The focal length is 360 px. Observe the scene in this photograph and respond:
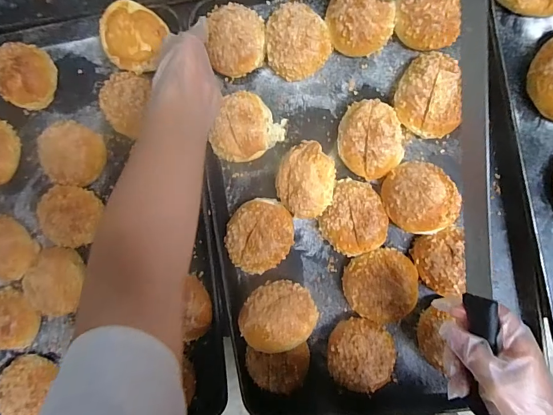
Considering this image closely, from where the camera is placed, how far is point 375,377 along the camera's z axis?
1.420 ft

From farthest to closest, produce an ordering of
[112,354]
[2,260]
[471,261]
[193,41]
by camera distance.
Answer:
[2,260]
[193,41]
[471,261]
[112,354]

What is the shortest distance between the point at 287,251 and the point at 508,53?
0.380m

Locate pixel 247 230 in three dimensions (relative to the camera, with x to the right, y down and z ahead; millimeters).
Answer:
(-37, 31, 475)

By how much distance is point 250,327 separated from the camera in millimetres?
440

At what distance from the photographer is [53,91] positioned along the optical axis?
0.579m

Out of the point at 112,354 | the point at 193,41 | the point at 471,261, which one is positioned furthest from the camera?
the point at 193,41

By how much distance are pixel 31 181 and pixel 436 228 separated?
595 mm

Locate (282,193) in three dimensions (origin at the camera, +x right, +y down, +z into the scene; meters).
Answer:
(0.009, -0.018, 0.478)

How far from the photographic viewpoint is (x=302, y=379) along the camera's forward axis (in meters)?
0.478

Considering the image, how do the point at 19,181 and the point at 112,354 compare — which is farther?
the point at 19,181

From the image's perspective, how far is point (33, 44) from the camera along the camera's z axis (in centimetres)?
58.5

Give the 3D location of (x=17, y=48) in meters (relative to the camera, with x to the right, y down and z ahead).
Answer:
(-0.375, -0.231, 0.553)

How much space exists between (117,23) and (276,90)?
0.230 metres

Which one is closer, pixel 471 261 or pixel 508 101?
pixel 471 261

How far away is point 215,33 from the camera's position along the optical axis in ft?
1.606

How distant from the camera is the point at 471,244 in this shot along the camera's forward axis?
11.73 inches

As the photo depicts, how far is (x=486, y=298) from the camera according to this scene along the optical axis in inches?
11.50

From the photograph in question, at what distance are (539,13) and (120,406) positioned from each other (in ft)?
1.962

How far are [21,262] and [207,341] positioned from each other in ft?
0.968

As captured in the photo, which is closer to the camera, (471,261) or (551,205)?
(471,261)

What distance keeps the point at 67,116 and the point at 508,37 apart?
0.630m

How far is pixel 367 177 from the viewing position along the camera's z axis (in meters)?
0.474
